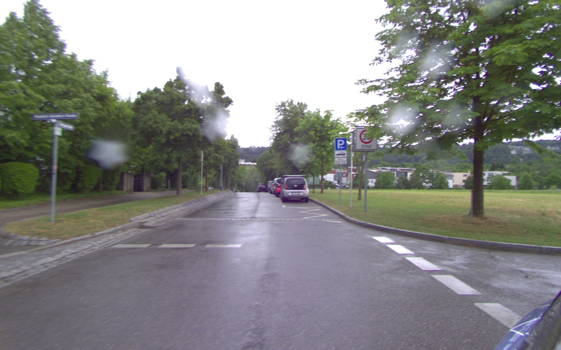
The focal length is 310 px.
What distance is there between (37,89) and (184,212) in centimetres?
867

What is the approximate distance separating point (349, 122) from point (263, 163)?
4486 centimetres

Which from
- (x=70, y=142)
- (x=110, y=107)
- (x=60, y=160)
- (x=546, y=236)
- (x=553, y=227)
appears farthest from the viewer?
(x=110, y=107)

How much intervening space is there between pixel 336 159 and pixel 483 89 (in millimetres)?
8471

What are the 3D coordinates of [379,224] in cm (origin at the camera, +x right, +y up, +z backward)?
(274, -134, -889)

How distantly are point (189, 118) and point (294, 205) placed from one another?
6.65 metres

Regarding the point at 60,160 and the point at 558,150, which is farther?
the point at 60,160

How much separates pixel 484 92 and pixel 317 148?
17.8 m

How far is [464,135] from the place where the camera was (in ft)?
34.5

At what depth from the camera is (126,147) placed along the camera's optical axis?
18377 mm

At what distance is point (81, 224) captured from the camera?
7.65 metres

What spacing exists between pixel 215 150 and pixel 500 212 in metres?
18.8

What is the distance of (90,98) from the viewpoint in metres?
15.7

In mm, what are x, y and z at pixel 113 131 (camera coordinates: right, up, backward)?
(-9295, 2350, -17123)

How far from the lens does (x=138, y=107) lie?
53.2 feet

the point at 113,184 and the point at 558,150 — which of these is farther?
the point at 113,184

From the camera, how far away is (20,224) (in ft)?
23.5

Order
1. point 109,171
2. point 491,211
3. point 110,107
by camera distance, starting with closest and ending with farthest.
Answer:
point 491,211
point 110,107
point 109,171

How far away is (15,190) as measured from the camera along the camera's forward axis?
13254 millimetres

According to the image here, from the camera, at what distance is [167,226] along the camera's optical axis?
8832 mm

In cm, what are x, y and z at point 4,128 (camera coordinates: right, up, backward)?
(-1115, 180, -1223)

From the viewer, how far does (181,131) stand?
14.5m

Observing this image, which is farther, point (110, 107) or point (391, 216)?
point (110, 107)
